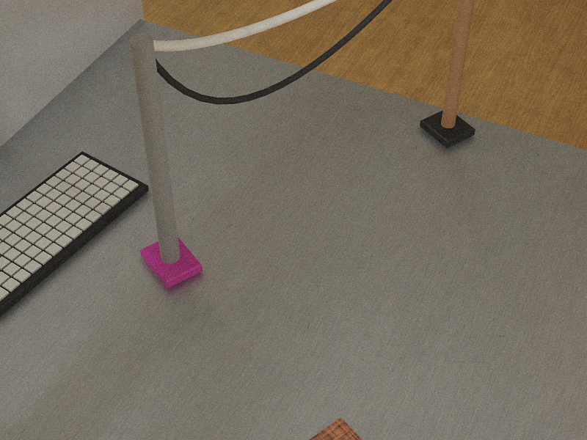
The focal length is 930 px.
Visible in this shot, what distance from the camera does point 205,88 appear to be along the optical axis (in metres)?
1.518

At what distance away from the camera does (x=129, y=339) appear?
1.159 m

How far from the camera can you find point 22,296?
3.942 feet

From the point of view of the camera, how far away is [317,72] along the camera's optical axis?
5.078ft

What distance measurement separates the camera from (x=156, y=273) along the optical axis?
1.224 metres

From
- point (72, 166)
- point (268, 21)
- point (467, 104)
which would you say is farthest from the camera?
point (467, 104)

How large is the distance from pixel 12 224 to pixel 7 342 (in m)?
0.192

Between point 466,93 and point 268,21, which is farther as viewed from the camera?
point 466,93

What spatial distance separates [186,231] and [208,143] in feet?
0.616

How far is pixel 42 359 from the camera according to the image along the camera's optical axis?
44.74 inches

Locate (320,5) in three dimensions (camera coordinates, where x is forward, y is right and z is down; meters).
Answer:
(1.110, 0.032, -0.256)

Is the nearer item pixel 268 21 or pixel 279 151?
pixel 268 21

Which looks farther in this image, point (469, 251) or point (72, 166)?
point (72, 166)

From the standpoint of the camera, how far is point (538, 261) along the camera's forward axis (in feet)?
4.106

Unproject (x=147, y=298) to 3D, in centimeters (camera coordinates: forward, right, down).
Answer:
(120.5, -18.9, 10.1)

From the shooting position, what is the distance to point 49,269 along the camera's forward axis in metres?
1.226

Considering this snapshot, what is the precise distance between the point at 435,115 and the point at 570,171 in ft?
0.723

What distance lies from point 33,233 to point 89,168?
14.3cm

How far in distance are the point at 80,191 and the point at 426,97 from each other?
148.2 centimetres

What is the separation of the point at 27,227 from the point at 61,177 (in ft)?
0.347

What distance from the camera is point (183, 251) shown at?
4.076 feet

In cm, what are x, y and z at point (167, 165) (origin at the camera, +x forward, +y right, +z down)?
(111.5, -15.1, -6.5)

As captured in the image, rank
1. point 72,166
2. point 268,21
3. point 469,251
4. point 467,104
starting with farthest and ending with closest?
1. point 467,104
2. point 72,166
3. point 469,251
4. point 268,21
